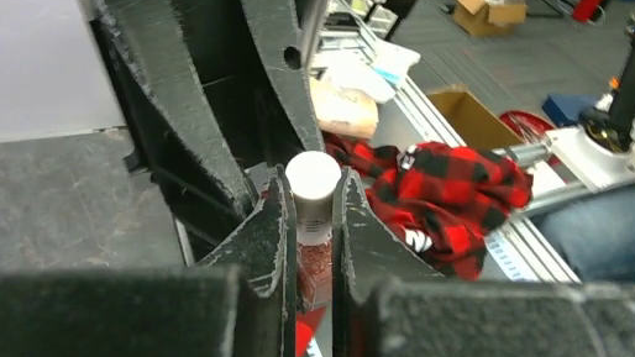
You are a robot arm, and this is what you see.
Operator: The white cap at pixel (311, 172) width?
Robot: Approximately 0.6 inches.
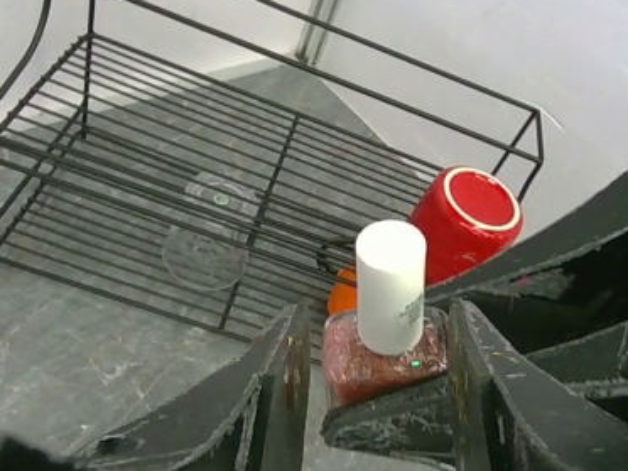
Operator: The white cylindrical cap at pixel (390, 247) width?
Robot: Approximately 0.6 inches.
